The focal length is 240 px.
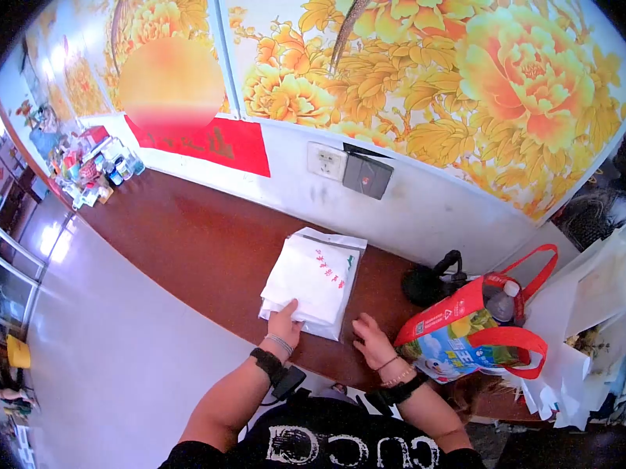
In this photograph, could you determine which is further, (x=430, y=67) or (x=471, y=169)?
(x=471, y=169)

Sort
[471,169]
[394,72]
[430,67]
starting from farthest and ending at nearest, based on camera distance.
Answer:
[471,169] > [394,72] > [430,67]

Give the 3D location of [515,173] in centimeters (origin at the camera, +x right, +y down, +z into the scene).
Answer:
(31.2, -10.2, 26.6)

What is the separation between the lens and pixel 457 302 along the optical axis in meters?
0.34

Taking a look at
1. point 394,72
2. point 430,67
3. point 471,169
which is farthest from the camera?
point 471,169

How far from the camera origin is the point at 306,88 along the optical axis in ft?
1.07

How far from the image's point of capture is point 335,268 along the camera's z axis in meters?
0.55

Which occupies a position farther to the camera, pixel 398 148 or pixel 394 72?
pixel 398 148

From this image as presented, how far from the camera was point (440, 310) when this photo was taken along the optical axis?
0.38 m

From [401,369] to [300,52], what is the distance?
0.55m

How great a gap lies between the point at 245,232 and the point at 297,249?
10.35 inches

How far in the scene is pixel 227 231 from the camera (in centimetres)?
77.5

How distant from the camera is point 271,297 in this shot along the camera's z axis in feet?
1.68

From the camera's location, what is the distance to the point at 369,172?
430mm

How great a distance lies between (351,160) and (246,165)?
287mm

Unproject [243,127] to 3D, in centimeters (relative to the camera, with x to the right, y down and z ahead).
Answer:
(-15.1, -23.2, 47.0)

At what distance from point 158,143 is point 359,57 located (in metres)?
0.72

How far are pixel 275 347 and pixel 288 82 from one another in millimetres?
459

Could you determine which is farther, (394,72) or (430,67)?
(394,72)

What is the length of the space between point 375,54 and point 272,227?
59.6 cm

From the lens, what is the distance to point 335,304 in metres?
0.52

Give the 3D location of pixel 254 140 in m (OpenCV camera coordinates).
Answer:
(-0.129, -0.210, 0.495)

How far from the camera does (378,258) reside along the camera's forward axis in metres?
0.65
